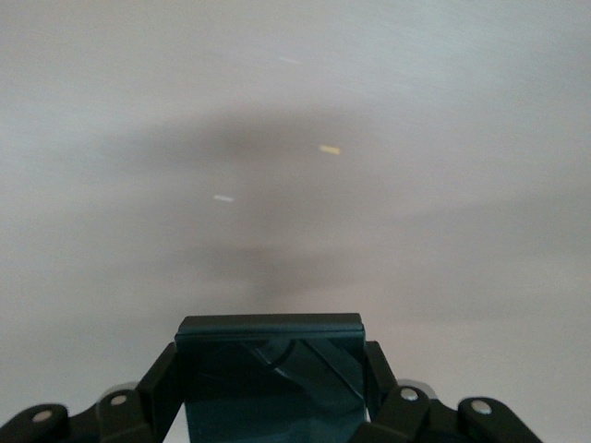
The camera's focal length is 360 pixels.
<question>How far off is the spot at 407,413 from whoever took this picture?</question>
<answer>9.9 centimetres</answer>
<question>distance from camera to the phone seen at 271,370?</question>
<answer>14.2 centimetres</answer>
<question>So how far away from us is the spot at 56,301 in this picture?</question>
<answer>30.2 centimetres</answer>
